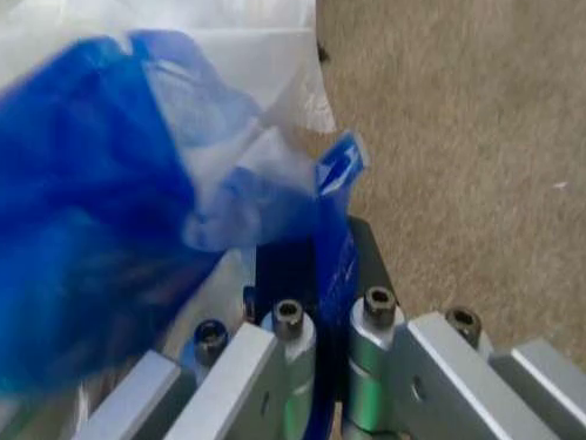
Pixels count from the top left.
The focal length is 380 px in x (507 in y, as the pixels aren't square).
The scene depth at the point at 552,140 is 33.1 centimeters.
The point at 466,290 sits 31.2 centimeters from the camera.
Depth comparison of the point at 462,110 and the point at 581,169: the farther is the point at 462,110.
